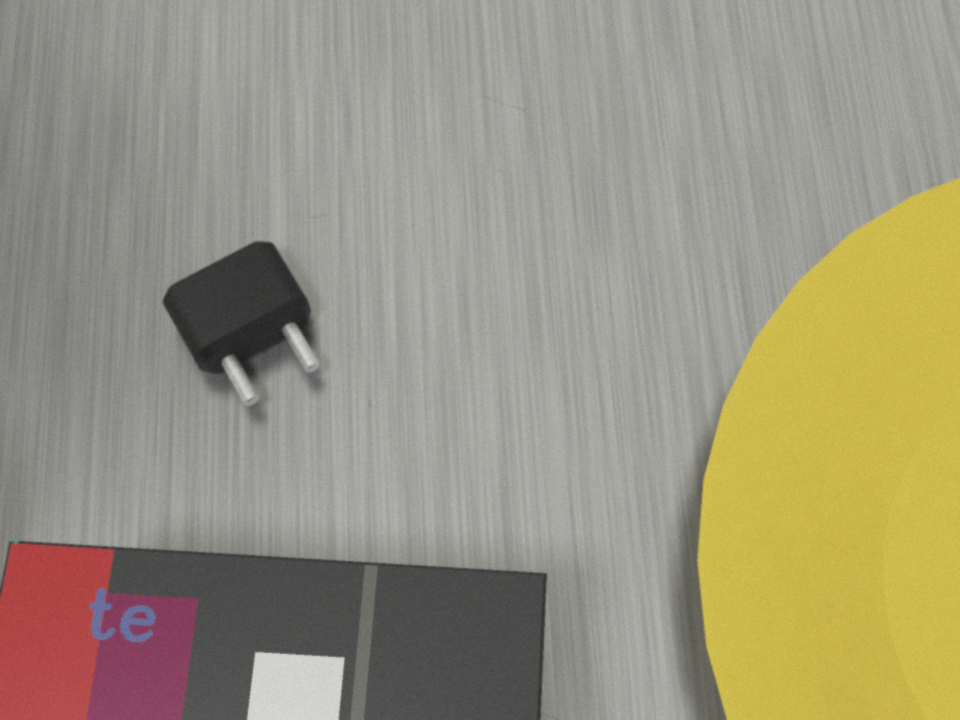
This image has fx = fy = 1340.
Q1. How far does the camera sit from the plug @ <240, 312>? Round it. Tell me briefly.
A1. 37 centimeters from the camera.

Q2. How far does the camera sit from the point at <117, 5>? Round it. Tell me briefly.
A2. 43 centimeters from the camera.

Q3. How far does the camera sit from the point at <794, 391>? Round it. Tell me briefly.
A3. 36 centimeters from the camera.

Q4. How far does the camera sit from the point at <361, 554>? Round it. Tell me briefly.
A4. 36 centimeters from the camera.

Q5. How far does the camera sit from the point at <830, 313>? Round it. Tell me briefly.
A5. 37 centimeters from the camera.

Q6. How far does the camera sit from the point at <753, 128>? Round it. Tell me briefly.
A6. 41 centimeters from the camera.

Q7. How far back is the point at <7, 60> relative to the point at <230, 671>, as seen by the camera? Round it. Tell me briefly.
A7. 14 centimeters, approximately.

